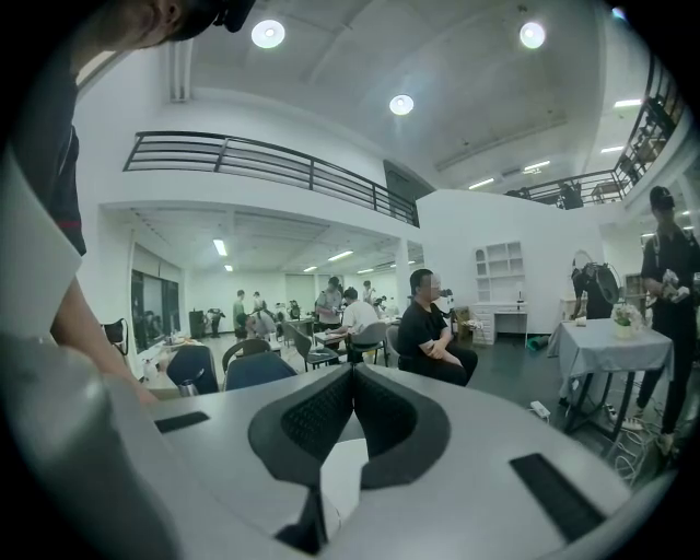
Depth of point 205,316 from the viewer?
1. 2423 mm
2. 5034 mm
2.
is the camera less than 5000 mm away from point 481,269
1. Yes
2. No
1.
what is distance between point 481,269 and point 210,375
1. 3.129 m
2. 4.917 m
2.
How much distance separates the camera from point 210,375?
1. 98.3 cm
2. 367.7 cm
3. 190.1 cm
1.
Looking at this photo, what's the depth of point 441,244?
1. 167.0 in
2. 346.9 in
1.
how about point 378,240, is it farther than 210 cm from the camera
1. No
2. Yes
2.
